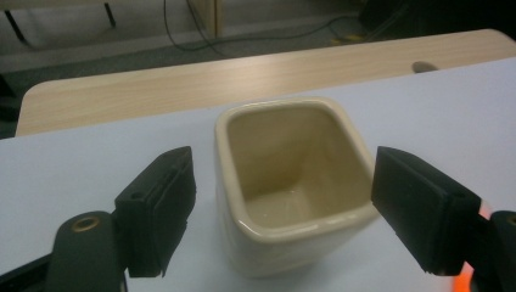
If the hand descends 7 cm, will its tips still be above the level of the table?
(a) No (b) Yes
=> (b) Yes
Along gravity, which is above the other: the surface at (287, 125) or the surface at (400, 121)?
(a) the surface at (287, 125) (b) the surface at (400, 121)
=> (a) the surface at (287, 125)
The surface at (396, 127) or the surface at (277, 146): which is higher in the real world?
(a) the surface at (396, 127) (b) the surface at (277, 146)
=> (b) the surface at (277, 146)
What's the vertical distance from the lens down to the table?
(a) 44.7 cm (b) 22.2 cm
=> (b) 22.2 cm
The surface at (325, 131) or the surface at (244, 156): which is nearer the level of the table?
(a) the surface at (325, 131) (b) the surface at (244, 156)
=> (b) the surface at (244, 156)
